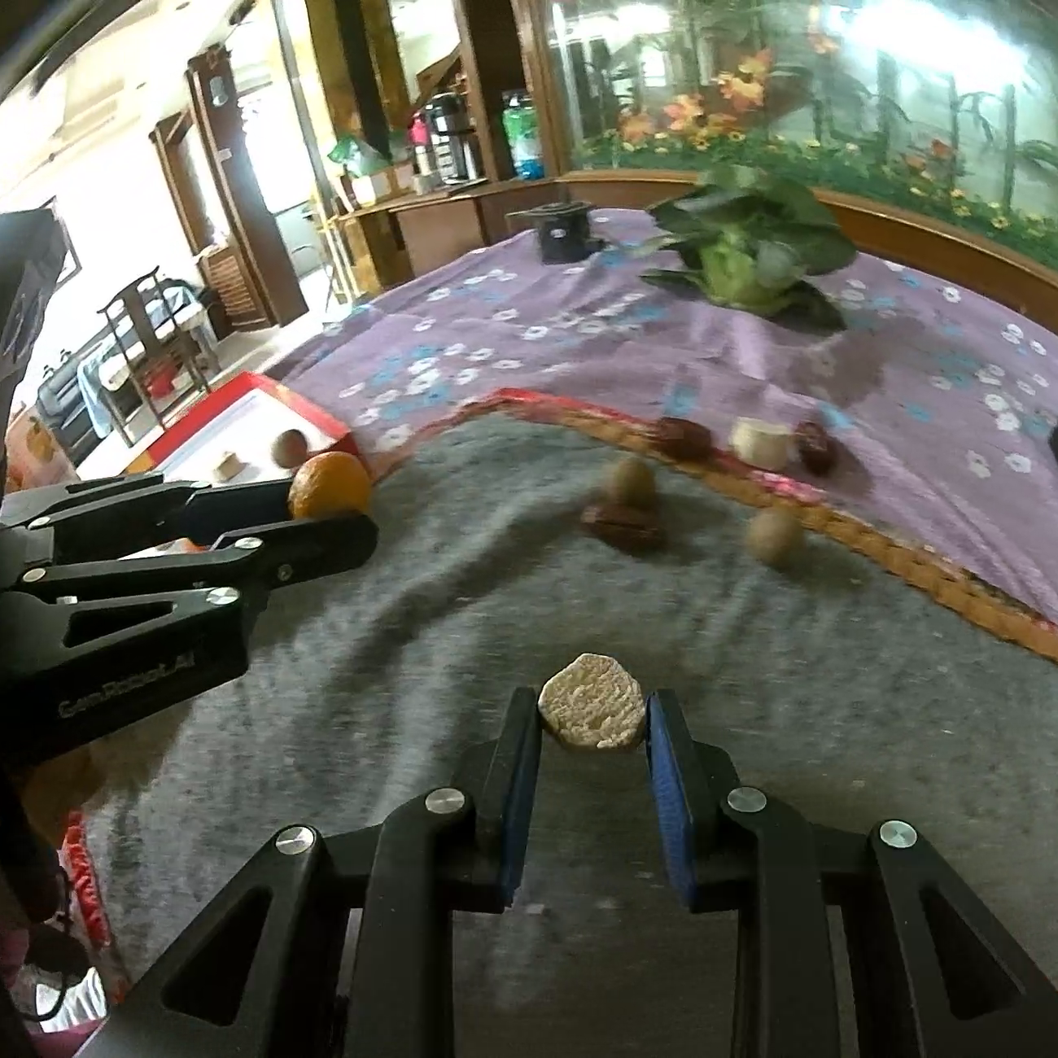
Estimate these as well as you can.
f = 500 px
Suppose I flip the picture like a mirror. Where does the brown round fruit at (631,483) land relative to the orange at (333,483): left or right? left
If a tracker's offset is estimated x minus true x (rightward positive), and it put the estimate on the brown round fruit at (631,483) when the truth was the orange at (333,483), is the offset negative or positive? positive
